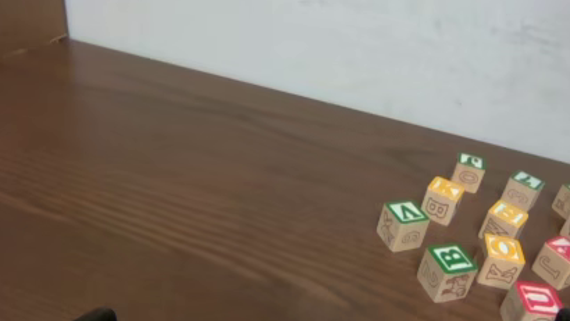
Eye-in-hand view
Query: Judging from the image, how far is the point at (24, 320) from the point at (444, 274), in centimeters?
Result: 27.2 cm
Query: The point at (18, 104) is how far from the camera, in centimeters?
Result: 51.8 cm
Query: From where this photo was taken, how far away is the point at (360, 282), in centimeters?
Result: 33.6 cm
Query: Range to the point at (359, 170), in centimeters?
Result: 48.2 cm
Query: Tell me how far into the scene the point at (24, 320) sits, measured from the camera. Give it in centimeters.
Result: 28.3 cm
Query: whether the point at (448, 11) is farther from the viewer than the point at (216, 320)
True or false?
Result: true
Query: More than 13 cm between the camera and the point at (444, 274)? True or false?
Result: true
